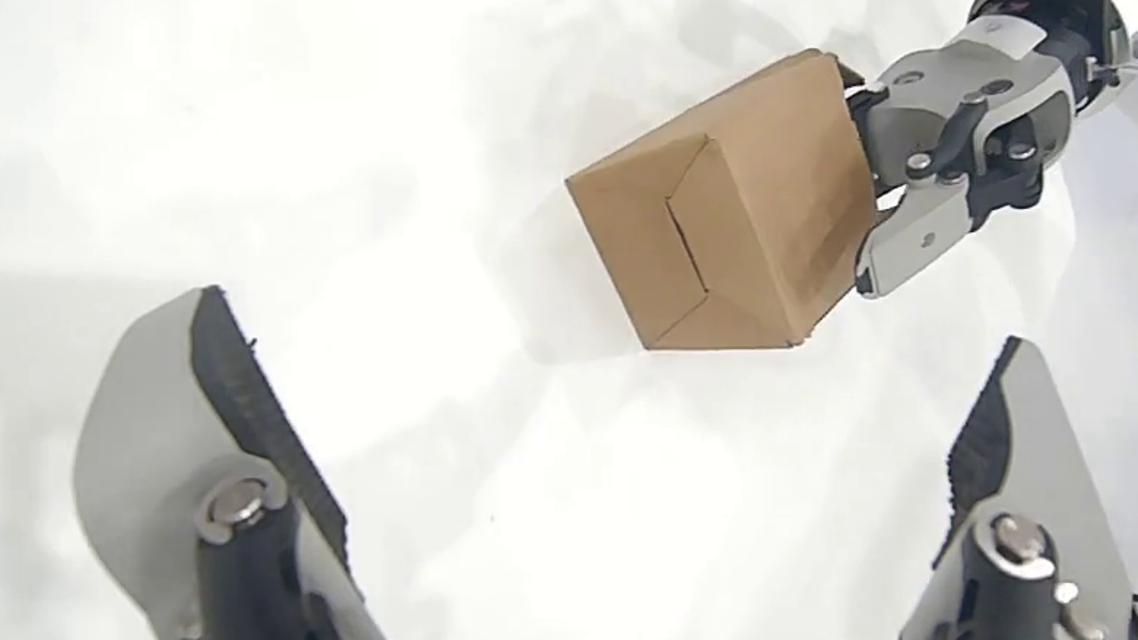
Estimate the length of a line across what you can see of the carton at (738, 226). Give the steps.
Physical size ≈ 11.0 cm
Edge pixels: (615, 287), (867, 164)
Size in pixels = √((867 − 615)² + (287 − 164)²) = 280 px
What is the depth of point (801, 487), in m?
0.37
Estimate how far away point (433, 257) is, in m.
0.24
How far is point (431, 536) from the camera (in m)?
0.23
